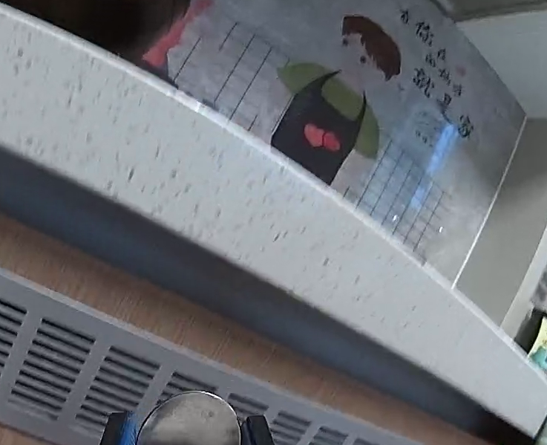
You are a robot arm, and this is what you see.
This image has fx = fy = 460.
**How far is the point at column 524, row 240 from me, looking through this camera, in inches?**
40 inches

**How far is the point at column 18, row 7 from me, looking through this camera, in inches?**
13 inches

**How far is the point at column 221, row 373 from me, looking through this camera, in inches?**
10 inches

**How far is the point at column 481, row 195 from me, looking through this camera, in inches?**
44 inches

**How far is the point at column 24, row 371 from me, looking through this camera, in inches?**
8 inches

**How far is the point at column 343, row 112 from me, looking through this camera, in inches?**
36 inches

